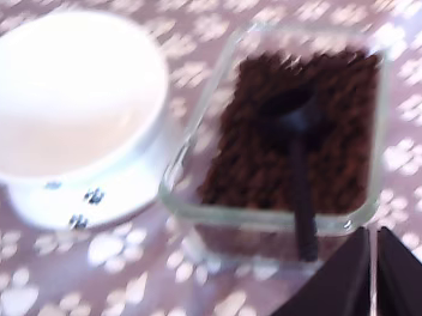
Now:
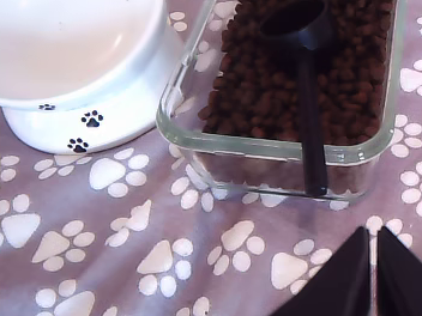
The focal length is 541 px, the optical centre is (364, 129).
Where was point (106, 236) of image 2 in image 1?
[101, 309]
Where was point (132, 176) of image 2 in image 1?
[129, 251]
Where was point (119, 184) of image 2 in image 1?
[116, 259]
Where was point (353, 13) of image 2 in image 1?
[340, 99]
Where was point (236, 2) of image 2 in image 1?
[233, 90]
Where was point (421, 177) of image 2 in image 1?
hidden
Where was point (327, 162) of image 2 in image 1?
[318, 230]
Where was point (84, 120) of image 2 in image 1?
[86, 197]
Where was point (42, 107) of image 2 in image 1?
[49, 184]
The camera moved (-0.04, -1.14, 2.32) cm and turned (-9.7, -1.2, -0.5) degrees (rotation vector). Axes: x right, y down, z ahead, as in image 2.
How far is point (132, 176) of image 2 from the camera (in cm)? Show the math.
Match in image 1: (129, 251)
Lens distortion: small
With the camera's turn undone = (129, 251) rotated by (9.7, 1.2, 0.5) degrees = (147, 155)
Disparity in y = 155 - 176 = -21 px
Pixels from centre = 155 - 129 = 26 px
Depth = (focal length * move down - pixels from centre * move ahead) / disparity = (541 * (-1.14) - 26 * 2.32) / (-21) = (-616.74 - 60.32) / (-21) = -677.06 / (-21) = 32.2 cm
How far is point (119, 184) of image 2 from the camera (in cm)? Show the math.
Match in image 1: (116, 259)
Lens distortion: small
With the camera's turn undone = (116, 259) rotated by (9.7, 1.2, 0.5) degrees = (135, 162)
Disparity in y = 162 - 184 = -22 px
Pixels from centre = 162 - 129 = 33 px
Depth = (focal length * move down - pixels from centre * move ahead) / disparity = (541 * (-1.14) - 33 * 2.32) / (-22) = (-616.74 - 76.56) / (-22) = -693.3 / (-22) = 31.5 cm
